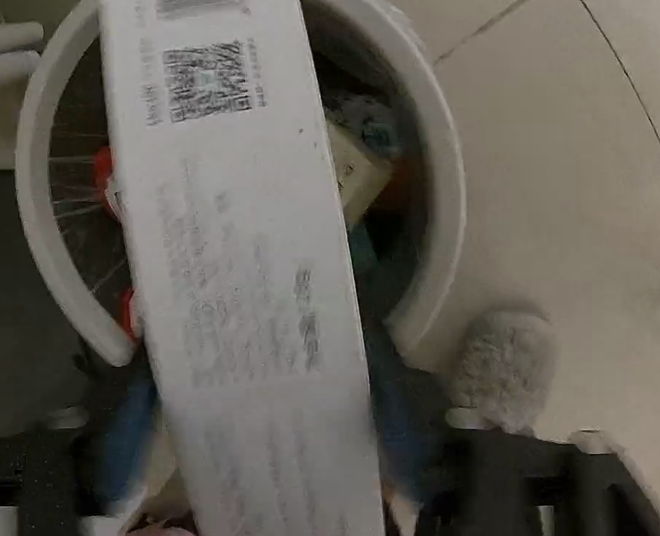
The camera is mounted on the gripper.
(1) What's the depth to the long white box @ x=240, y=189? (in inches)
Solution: 3.3 in.
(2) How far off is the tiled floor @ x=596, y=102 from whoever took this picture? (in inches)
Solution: 13.9 in.
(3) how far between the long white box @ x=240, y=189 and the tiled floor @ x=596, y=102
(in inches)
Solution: 16.1 in.
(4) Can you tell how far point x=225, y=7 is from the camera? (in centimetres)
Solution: 7.0 cm.
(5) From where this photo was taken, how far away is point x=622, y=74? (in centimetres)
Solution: 33.6 cm.
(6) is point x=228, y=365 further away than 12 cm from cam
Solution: No.
